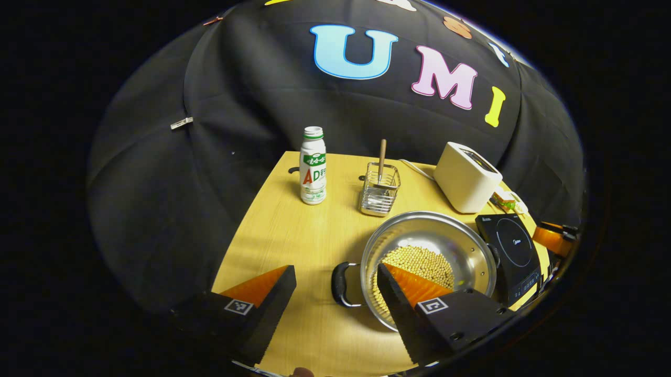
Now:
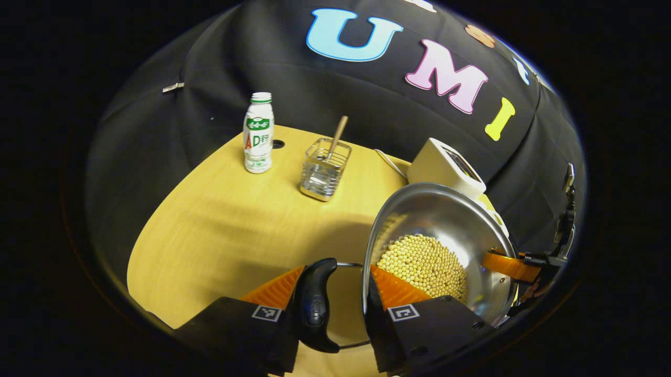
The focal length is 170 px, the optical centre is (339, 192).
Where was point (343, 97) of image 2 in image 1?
[362, 115]
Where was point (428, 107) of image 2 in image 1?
[435, 111]
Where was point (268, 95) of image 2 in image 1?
[320, 130]
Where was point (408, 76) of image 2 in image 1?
[413, 86]
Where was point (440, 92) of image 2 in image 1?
[442, 95]
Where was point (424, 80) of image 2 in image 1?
[427, 87]
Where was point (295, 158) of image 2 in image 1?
[341, 183]
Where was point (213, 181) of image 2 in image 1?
[276, 218]
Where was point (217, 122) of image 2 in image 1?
[240, 156]
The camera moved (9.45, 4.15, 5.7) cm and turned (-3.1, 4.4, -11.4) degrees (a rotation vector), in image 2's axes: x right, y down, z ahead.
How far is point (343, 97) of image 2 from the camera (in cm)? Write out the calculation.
In image 1: (362, 115)
Lens distortion: too large to triangulate
Depth ≈ 53.6 cm
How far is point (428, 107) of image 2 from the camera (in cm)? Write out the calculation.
In image 1: (435, 111)
Lens distortion: too large to triangulate
Depth ≈ 52.6 cm
